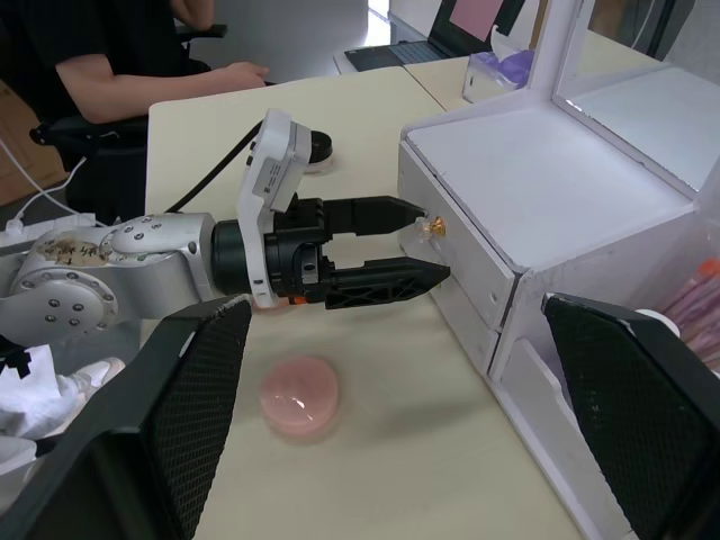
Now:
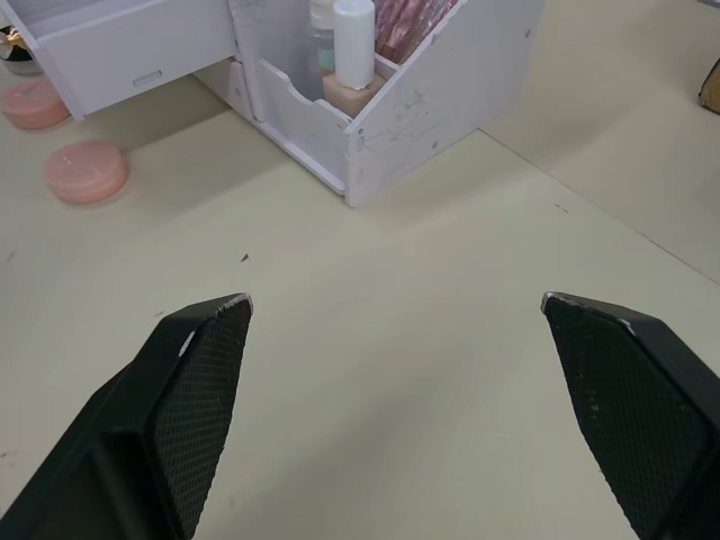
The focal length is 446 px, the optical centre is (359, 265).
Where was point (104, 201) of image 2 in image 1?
[310, 443]
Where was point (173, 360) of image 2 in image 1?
on the gripper
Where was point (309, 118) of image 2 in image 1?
[576, 447]
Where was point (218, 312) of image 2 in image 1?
on the gripper
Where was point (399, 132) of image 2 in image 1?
hidden
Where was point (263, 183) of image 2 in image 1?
[487, 475]
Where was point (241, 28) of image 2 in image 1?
[516, 316]
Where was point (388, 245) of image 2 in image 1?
out of view
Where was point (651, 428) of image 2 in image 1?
on the gripper
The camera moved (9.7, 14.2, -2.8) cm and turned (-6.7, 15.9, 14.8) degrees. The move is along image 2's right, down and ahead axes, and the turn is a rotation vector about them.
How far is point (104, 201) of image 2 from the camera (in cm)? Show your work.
Match in image 1: (310, 443)
Lens distortion: small
Without the rotation = (310, 443) rotated by (6.7, -15.9, -14.8) degrees = (226, 416)
Parallax in y = 416 − 201 = 215 px
Pixels from centre = 416 − 265 = 151 px
Depth = (focal length × move down − pixels from centre × move ahead) ÷ parallax = (446 × 14.2 − 151 × (-2.8)) ÷ 215 = (6333.2 − (-422.8)) ÷ 215 = 6756 ÷ 215 = 31.4 cm
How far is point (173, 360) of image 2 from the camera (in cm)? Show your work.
Match in image 1: it moves with the camera, so can't triangulate
Depth by eye ≈ 6.5 cm
